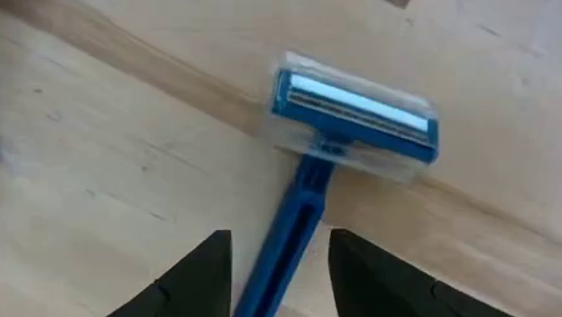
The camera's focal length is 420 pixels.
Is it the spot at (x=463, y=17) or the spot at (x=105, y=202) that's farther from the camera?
The spot at (x=105, y=202)
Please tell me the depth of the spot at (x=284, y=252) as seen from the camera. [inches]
4.6 inches
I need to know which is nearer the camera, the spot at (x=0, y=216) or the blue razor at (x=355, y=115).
The blue razor at (x=355, y=115)
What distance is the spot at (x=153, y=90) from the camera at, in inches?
4.4 inches
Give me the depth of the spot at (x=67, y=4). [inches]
4.2 inches
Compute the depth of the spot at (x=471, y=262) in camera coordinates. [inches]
4.6 inches
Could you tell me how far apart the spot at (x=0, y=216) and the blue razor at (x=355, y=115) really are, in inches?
4.6 inches
